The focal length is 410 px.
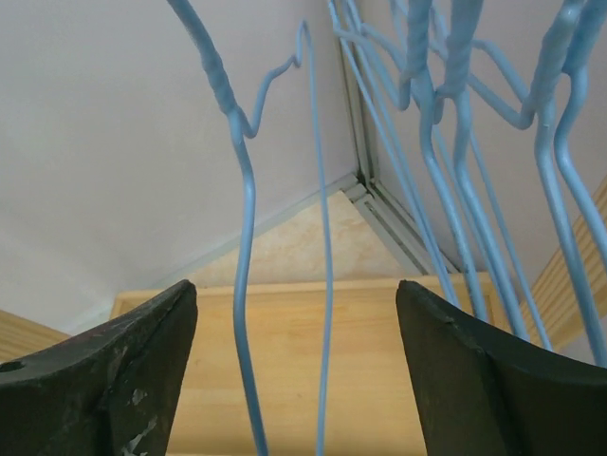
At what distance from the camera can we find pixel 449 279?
1.749 feet

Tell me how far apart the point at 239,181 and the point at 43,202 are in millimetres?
269

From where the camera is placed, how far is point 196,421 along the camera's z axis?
1.824ft

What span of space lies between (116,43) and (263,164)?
26.8cm

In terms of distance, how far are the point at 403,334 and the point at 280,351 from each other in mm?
470

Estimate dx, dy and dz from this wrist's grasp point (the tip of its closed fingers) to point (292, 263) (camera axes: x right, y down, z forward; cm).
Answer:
(-1.6, 3.6, 51.9)

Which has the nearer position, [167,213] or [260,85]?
[260,85]

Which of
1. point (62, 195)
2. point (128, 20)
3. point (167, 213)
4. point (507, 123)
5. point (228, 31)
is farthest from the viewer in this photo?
point (167, 213)

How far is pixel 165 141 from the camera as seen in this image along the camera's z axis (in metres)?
0.551

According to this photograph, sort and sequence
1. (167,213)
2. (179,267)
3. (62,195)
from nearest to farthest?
1. (62,195)
2. (167,213)
3. (179,267)

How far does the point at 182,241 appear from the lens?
687mm

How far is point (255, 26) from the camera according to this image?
50.1 centimetres

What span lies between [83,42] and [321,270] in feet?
1.406

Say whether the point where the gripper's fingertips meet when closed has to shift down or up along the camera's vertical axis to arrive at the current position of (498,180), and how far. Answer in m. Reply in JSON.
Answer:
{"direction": "up", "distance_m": 0.075}

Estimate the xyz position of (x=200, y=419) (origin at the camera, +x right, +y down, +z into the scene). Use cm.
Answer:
(-14.0, 26.0, 55.6)

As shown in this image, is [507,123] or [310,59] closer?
[507,123]

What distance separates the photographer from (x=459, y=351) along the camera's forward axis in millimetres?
91

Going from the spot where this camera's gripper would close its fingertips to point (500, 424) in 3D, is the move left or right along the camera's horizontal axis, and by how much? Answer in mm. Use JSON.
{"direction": "right", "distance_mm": 37}

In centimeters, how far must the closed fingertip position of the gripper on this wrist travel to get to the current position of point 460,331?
6.7

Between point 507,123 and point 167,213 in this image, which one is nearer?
point 507,123

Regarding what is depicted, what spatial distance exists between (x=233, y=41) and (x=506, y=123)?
0.328 m

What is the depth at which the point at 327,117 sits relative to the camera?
64.7cm

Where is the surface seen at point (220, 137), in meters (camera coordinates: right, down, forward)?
(-0.118, -0.128, 0.585)

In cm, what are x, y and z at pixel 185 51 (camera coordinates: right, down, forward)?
(-13.9, -20.7, 48.4)

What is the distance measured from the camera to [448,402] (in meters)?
0.098

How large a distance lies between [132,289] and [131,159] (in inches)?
10.46

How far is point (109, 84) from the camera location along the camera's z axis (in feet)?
1.546
